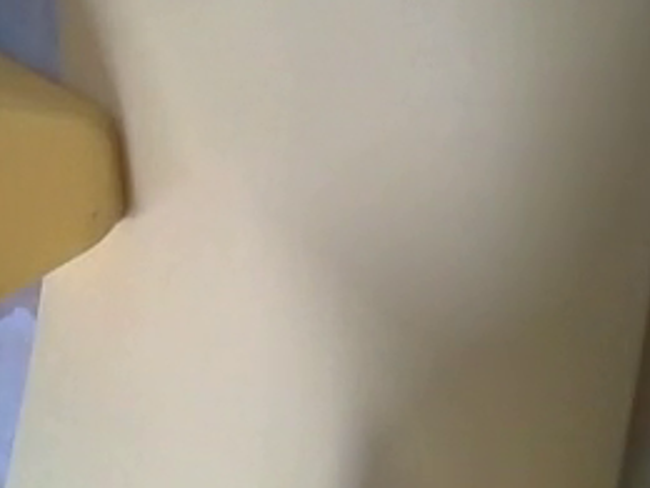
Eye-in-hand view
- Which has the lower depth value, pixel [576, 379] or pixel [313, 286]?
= pixel [576, 379]
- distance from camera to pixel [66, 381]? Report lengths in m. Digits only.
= 0.147
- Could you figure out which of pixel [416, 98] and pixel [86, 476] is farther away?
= pixel [86, 476]
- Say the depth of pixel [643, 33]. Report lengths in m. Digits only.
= 0.068
